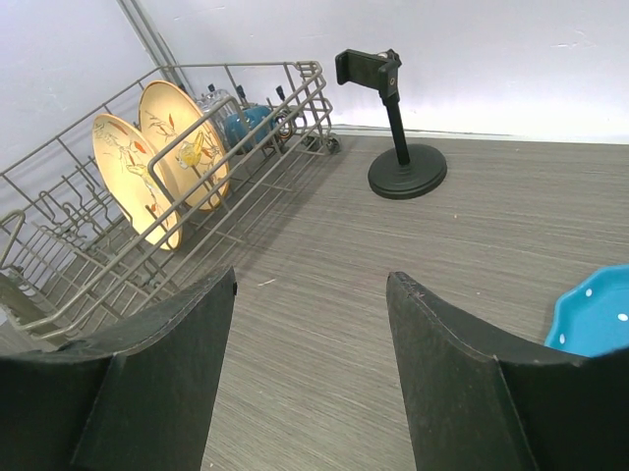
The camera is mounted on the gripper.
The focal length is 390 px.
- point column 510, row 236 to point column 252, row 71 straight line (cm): 56.5
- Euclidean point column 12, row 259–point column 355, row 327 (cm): 62.8
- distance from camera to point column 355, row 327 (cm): 41.4
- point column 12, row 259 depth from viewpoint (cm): 66.5
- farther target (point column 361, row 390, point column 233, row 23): point column 233, row 23
